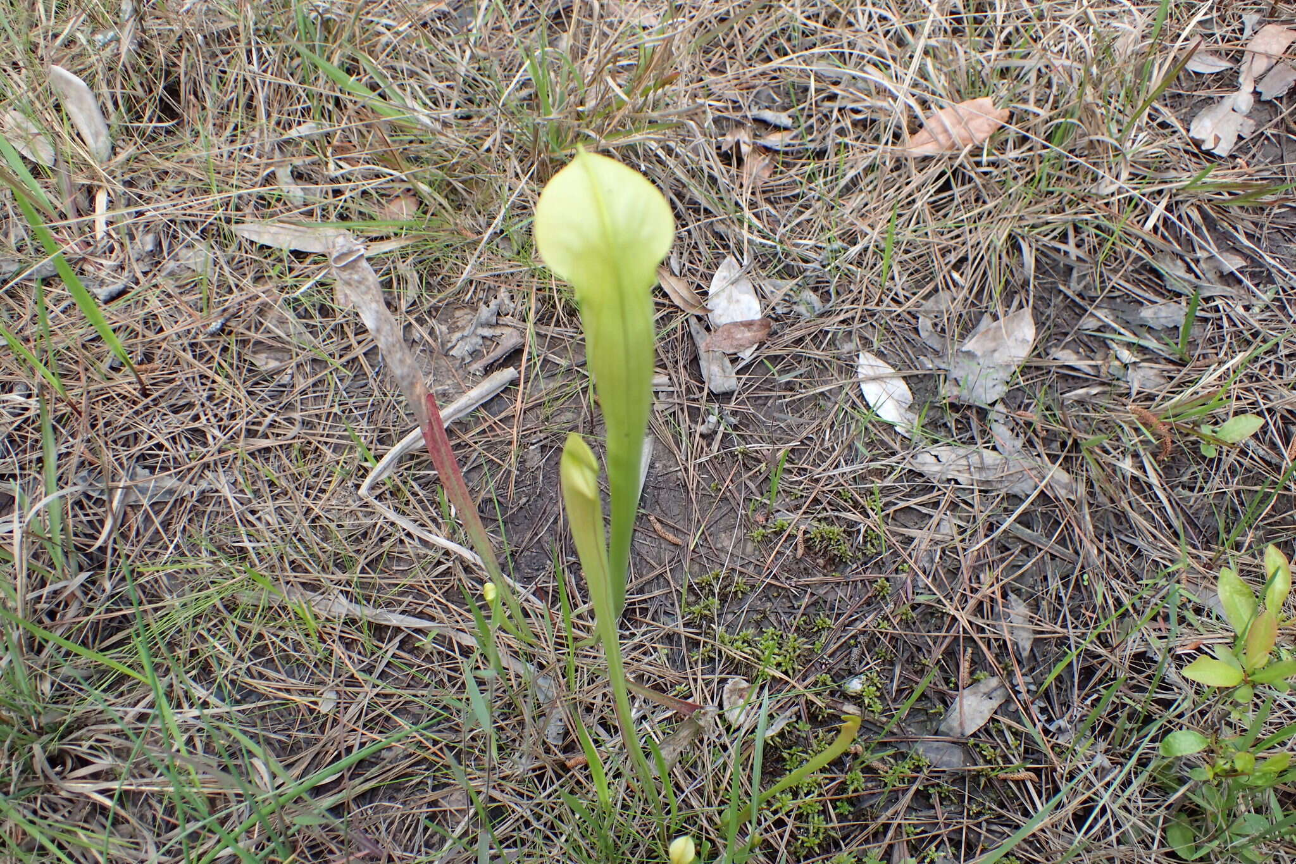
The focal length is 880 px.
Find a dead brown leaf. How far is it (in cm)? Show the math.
Pixel: (958, 127)
Edges: (905, 149), (1007, 109)
Size in pixels = √((1007 − 905)² + (149 − 109)²) = 110 px
Actual size ≈ 8.1 cm
Distance = focal length × actual size ÷ size in pixels = 880 × 8.1 ÷ 110 = 64.8 cm
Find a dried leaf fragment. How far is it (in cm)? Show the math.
Pixel: (379, 319)
Edges: (337, 238), (428, 420)
Size in pixels = √((428 − 337)² + (420 − 238)²) = 203 px
Actual size ≈ 9.6 cm
Distance = focal length × actual size ÷ size in pixels = 880 × 9.6 ÷ 203 = 41.6 cm
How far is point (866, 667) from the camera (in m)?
0.515
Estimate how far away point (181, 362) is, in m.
0.597
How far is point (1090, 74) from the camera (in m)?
0.638
